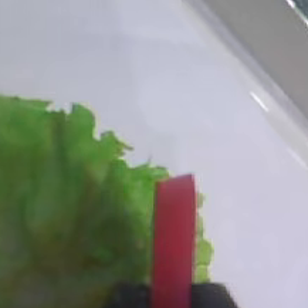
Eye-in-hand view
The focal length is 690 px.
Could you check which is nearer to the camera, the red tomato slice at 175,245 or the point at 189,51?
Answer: Looks like the red tomato slice at 175,245.
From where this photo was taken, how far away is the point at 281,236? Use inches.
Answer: It's 9.3 in away.
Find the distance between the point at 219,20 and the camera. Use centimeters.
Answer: Looks like 23.0 cm.
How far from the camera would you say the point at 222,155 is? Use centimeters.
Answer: I'd say 22.8 cm.
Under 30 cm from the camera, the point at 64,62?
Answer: Yes.
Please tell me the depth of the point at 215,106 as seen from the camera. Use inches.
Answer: Its depth is about 9.0 in.
